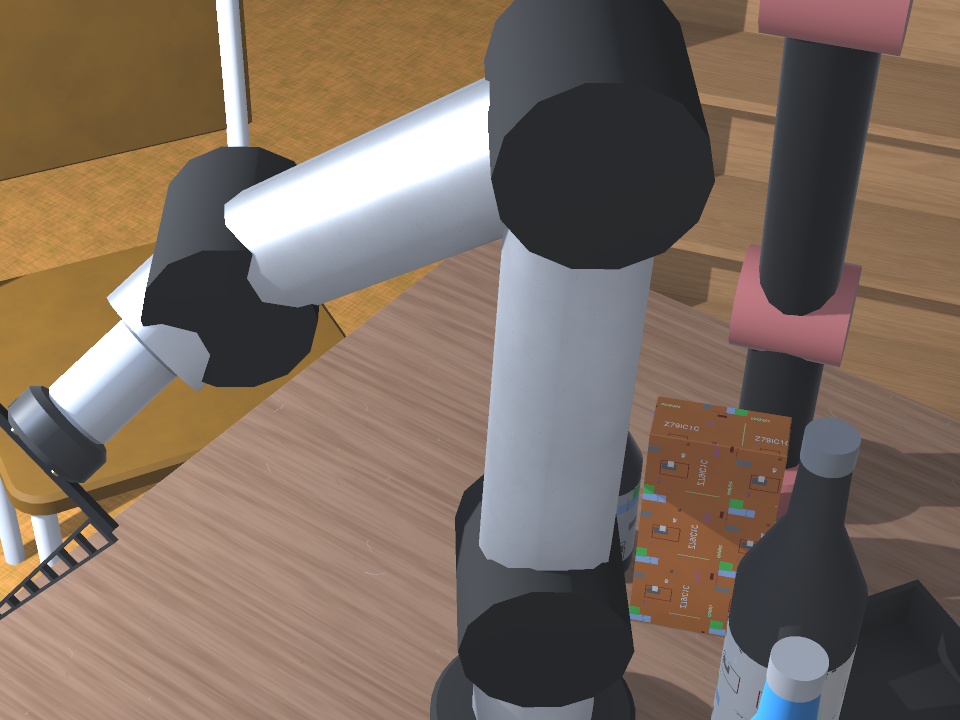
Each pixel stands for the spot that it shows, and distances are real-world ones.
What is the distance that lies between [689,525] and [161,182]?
2172 mm

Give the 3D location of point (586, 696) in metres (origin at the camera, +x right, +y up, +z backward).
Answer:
(0.063, -0.200, -0.977)

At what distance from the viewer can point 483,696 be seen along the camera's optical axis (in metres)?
1.030

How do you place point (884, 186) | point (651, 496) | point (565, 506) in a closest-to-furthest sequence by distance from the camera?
point (565, 506) < point (651, 496) < point (884, 186)

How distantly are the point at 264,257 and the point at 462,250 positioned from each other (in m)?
0.123

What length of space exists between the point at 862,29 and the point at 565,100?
0.877 feet

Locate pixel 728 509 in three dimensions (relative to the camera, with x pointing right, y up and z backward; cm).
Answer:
(16.5, -9.9, -108.7)

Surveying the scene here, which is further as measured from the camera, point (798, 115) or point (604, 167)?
point (798, 115)

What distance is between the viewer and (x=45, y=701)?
1.106m

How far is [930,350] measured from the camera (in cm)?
236.4

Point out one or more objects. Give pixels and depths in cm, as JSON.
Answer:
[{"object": "box", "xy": [703, 509], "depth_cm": 109.2}]

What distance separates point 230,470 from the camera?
4.221 feet

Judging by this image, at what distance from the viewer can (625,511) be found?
1.164 meters

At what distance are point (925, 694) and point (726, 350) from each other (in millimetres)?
389

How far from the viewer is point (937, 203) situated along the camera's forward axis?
222.6 centimetres

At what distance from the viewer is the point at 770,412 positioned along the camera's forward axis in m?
1.214

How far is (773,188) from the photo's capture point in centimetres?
106.8
